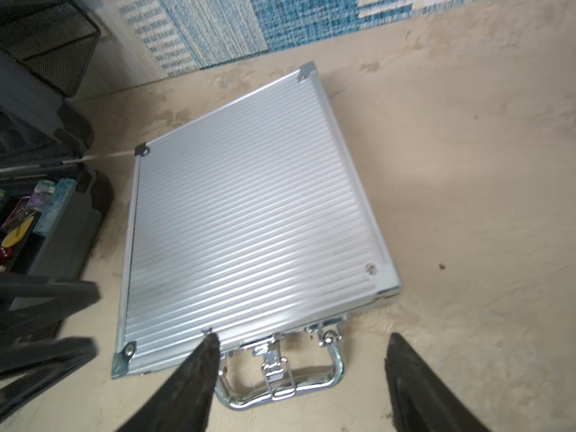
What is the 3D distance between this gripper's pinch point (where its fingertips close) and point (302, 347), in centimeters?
11.7

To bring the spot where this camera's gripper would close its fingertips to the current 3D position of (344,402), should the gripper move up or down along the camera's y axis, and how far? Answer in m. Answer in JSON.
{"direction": "down", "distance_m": 0.078}

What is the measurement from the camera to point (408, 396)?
7.9 centimetres

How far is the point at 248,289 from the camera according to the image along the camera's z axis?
172mm

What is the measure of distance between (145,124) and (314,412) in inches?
17.17

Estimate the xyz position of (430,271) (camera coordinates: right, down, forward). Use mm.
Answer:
(115, 41, 187)

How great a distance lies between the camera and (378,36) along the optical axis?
1.010 ft

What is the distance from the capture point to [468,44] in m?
0.256

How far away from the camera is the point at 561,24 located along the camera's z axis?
228 millimetres

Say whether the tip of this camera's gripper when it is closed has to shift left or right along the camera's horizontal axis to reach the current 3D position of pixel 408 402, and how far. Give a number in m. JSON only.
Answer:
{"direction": "right", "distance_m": 0.034}

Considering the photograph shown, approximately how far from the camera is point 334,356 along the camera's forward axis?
0.611 feet

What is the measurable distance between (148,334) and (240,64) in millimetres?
367

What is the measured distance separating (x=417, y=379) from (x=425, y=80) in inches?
11.29

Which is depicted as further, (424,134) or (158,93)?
(158,93)

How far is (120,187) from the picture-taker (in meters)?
0.366

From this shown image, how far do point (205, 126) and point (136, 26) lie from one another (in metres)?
0.280

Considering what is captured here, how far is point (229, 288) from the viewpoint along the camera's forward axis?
17.8cm

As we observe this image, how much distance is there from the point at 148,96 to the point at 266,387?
46.5cm

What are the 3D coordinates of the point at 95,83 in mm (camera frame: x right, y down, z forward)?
(-373, -240, 496)

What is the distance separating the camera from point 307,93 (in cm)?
22.9

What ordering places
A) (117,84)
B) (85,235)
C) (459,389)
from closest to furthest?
1. (459,389)
2. (85,235)
3. (117,84)

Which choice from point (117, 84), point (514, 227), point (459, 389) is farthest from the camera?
point (117, 84)

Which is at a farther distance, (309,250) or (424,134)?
(424,134)

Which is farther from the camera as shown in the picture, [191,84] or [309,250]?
[191,84]

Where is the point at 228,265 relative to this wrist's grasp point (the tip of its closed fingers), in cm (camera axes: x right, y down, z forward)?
(-5.1, -1.6, 9.1)

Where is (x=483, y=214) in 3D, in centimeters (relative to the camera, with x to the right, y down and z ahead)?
(16.2, -0.2, 19.0)

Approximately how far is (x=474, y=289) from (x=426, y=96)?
0.614 ft
